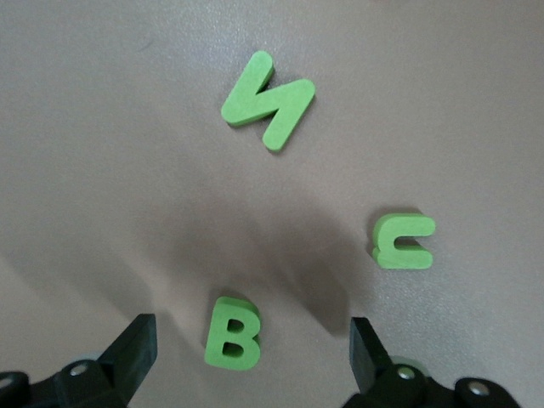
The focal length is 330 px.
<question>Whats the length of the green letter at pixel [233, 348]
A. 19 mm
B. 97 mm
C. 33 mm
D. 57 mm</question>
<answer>C</answer>
